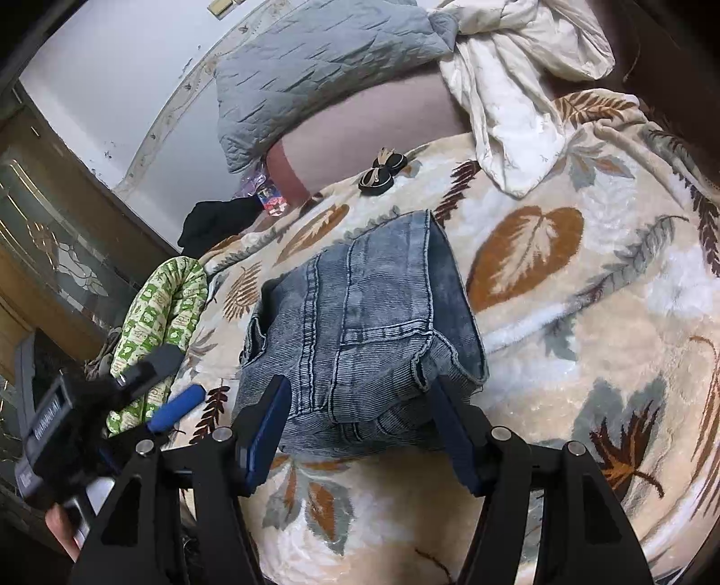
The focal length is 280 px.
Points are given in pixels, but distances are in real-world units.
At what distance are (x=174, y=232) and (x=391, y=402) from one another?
4.745 feet

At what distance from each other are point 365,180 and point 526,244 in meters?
0.297

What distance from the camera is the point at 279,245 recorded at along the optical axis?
558mm

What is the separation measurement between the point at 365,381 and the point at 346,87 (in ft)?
1.909

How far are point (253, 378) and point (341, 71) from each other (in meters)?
0.565

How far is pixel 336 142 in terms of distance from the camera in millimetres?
525

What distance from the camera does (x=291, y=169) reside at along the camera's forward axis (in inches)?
23.36

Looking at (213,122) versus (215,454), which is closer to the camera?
(215,454)

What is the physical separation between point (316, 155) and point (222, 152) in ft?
1.736

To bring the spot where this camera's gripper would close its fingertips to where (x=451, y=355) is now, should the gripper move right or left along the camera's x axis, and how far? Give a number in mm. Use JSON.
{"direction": "right", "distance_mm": 56}

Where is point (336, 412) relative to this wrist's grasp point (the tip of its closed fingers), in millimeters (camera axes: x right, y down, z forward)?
(-16, 32, 43)

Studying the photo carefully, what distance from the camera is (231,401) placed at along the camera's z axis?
0.341 meters

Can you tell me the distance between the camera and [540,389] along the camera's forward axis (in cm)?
15.8

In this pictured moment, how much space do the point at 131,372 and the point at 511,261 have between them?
0.318 meters

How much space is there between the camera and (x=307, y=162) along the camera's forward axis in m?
0.570

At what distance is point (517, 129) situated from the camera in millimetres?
292

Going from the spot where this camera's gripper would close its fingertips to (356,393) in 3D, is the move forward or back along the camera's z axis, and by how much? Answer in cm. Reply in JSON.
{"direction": "forward", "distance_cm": 4.2}

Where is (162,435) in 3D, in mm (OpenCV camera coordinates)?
(-167, 107, 172)

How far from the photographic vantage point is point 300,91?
443 mm

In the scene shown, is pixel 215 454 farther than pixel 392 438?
No

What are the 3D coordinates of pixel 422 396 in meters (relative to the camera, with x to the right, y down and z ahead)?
(0.037, 0.052, 0.153)

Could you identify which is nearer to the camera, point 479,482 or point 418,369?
point 479,482

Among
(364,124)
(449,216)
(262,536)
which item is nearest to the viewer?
(262,536)

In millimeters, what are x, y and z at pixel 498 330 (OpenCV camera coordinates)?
(113, 18, 204)

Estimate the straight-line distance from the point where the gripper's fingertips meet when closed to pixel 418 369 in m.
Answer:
0.044

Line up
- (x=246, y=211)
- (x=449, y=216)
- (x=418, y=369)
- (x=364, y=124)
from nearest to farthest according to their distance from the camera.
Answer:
(x=418, y=369), (x=449, y=216), (x=364, y=124), (x=246, y=211)

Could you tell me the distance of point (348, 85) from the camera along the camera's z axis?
1.431 ft
